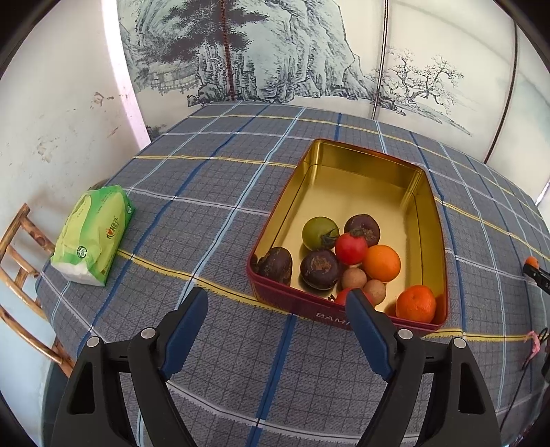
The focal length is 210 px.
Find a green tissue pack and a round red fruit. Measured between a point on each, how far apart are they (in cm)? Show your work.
Green tissue pack: pixel (98, 228), depth ≈ 19.0 cm
Round red fruit: pixel (350, 249), depth ≈ 18.4 cm
Gap in the image plane ≈ 28.5 cm
Depth gap = 19.0 − 18.4 = 0.6 cm
Straight-line distance = √(gap in the image plane² + depth gap²) = √(28.5² + 0.6²) = 28.5 cm
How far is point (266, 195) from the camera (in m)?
0.283
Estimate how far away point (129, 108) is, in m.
0.700
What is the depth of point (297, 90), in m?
0.579
